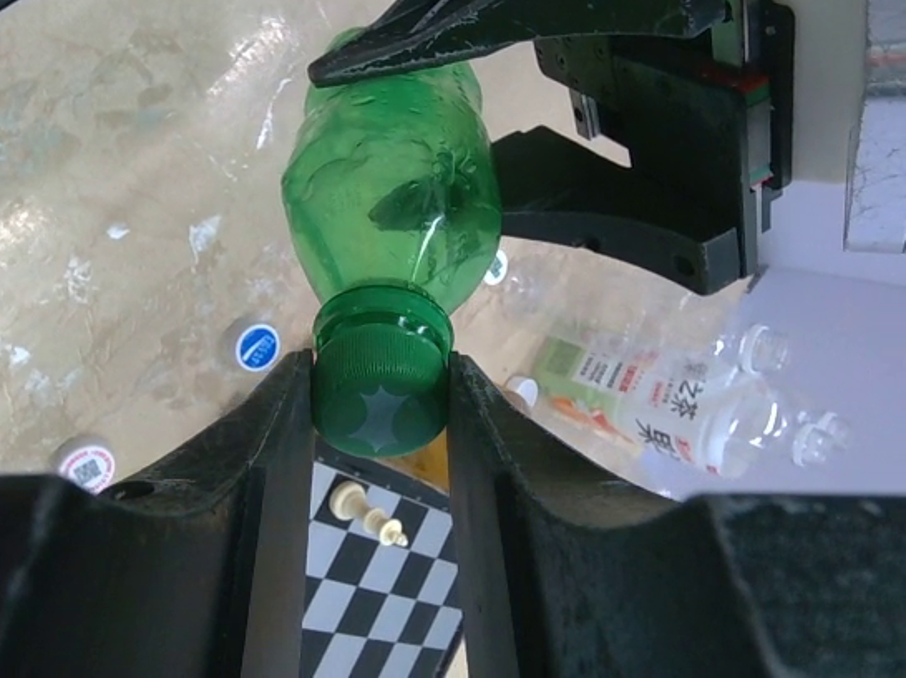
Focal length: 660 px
- A person facing the same way as the camera: which side of the green cap at (384, 339) is the white cap at (525, 387) on for them, right or left?
= right
- If the photo were a map with north at the top, would the white cap at (525, 387) be south of the green bottle at (392, 198)?
= yes
- With fake shallow focus locked on the nearest part of the scene, which of the white cap at (525, 387) or the green cap at (384, 339) would look softer?
= the white cap
- Suppose each object is pasted where the other one was. Is the white cap at (525, 387) now to the left or right of the green cap at (384, 339)?
= left
- If the photo is revealed on screen with a downward wipe, which of the green bottle at (392, 198) or the green cap at (384, 339) shows up first?
= the green bottle
